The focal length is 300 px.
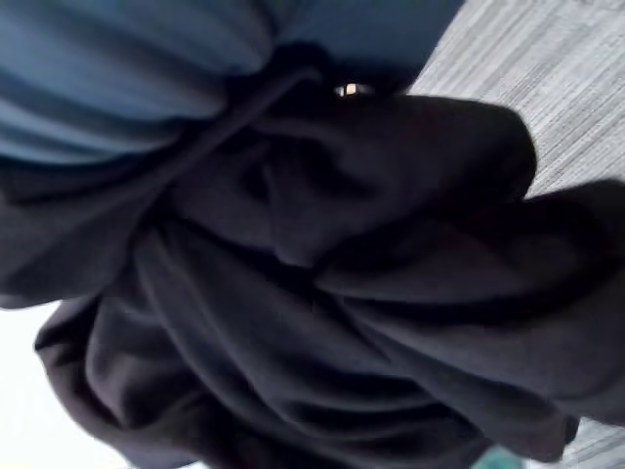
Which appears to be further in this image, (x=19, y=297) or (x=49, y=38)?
(x=19, y=297)

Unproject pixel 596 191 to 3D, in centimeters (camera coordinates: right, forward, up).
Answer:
(4.8, 5.0, 1.0)

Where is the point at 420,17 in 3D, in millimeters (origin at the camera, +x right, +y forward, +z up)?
(25, 67, 52)

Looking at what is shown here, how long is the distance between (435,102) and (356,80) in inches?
0.78

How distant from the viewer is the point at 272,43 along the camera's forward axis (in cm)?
5.1

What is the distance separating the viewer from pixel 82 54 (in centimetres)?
3.8

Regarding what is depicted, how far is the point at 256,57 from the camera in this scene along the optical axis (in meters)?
0.052

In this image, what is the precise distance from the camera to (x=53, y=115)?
0.134 ft

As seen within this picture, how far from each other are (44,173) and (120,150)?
0.011 m

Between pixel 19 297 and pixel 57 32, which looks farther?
pixel 19 297

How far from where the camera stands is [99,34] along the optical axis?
4.0cm

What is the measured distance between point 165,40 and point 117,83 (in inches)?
0.46

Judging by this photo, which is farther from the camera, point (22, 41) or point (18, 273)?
point (18, 273)

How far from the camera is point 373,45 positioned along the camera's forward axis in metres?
0.062

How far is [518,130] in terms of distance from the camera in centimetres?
5.5

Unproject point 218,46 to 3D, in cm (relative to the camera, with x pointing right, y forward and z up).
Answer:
(-1.5, 5.2, 3.5)

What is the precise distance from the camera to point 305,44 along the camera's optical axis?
54 mm

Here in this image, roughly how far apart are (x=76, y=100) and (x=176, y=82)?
0.050ft

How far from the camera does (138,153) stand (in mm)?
55

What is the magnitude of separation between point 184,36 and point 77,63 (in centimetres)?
1.8
